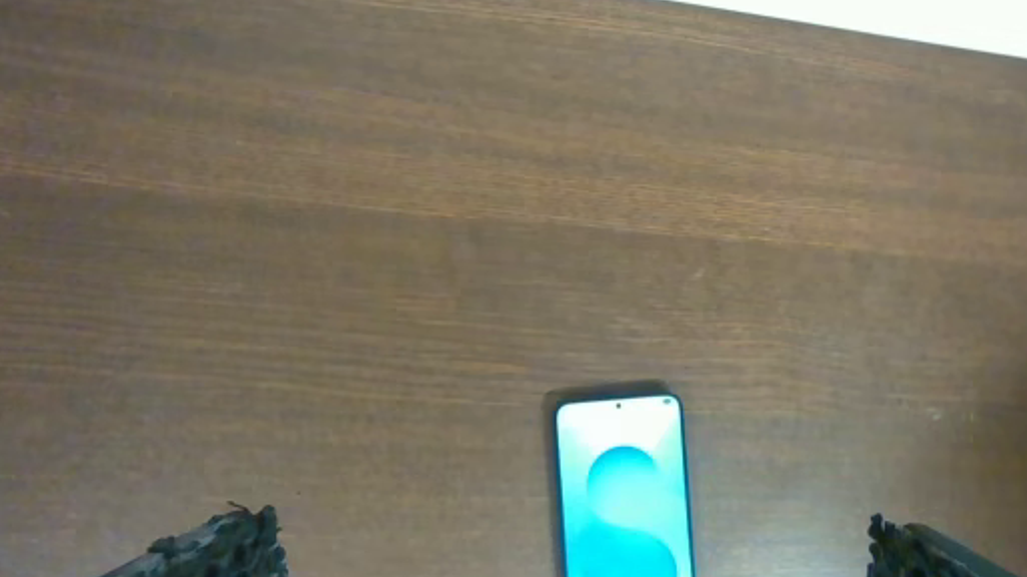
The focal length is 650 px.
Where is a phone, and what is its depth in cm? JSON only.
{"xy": [617, 433], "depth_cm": 37.0}
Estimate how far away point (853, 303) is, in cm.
41.7
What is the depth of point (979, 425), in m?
0.43
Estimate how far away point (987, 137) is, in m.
0.45
